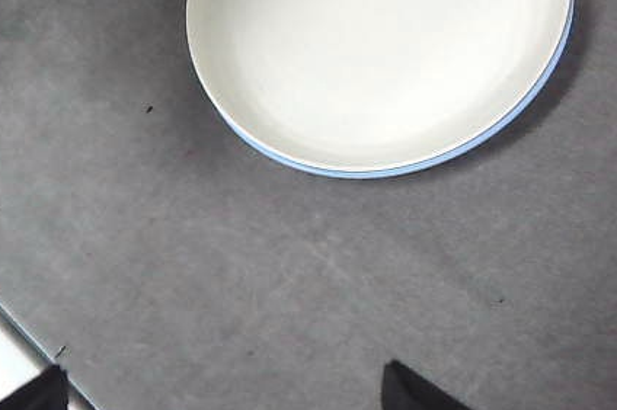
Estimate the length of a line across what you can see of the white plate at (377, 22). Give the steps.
Physical size ≈ 19.9 cm
Edges: (188, 29), (568, 29)
Apparent size = 568 − 188 = 380 px
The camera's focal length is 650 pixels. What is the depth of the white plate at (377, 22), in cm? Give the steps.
Distance = focal length × physical size ÷ apparent size = 650 × 19.9 ÷ 380 = 34.0 cm
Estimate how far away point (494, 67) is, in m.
0.342
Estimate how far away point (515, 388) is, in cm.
30.5
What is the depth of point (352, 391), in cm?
32.7
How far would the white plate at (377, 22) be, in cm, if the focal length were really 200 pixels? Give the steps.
Distance = focal length × physical size ÷ apparent size = 200 × 19.9 ÷ 380 = 10.5 cm
